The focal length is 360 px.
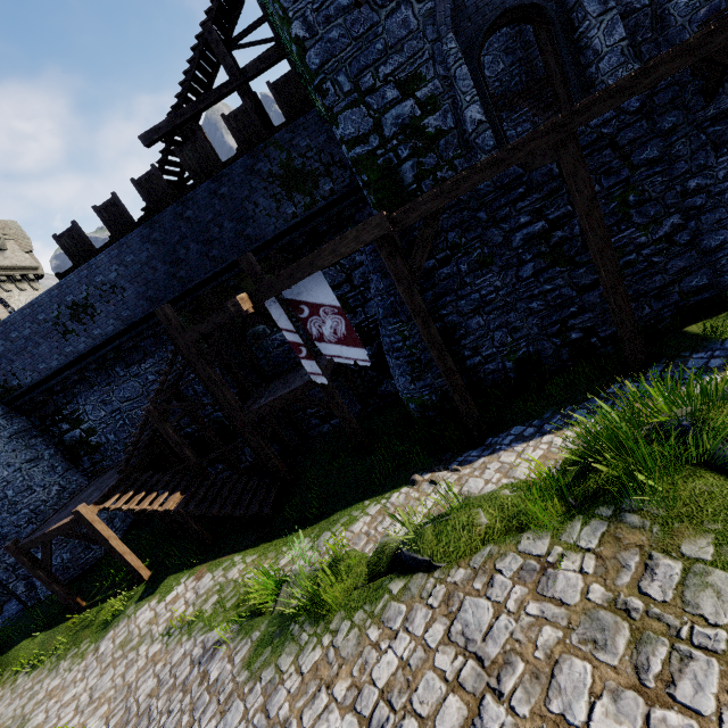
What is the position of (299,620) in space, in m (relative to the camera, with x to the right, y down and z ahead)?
(-1.01, 4.04, 5.73)

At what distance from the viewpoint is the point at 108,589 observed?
12.4 m

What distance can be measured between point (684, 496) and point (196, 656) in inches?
342

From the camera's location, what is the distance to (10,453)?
47.6 feet

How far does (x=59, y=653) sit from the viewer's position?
11000 millimetres

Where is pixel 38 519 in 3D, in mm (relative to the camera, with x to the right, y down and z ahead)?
(-13045, 6215, 14570)

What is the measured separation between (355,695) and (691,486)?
411 centimetres

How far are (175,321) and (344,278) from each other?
235 inches

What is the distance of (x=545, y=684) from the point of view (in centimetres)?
298

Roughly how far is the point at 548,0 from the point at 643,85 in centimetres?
477

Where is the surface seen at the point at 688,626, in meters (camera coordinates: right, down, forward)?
(2.39, 1.93, 2.68)

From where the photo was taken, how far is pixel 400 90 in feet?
30.7

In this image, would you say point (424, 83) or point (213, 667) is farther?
point (424, 83)

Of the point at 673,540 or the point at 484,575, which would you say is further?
the point at 484,575

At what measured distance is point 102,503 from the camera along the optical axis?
11.6 m

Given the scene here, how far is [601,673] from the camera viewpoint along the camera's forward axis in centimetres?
280

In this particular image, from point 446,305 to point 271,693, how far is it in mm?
9023

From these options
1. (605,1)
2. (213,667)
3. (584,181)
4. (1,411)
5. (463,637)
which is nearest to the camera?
(463,637)

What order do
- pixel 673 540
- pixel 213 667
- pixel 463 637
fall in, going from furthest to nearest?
pixel 213 667 → pixel 463 637 → pixel 673 540

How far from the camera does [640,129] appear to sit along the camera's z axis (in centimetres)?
881

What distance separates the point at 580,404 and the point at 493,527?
5325 mm

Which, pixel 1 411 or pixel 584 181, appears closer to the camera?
pixel 584 181

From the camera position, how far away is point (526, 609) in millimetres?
3541
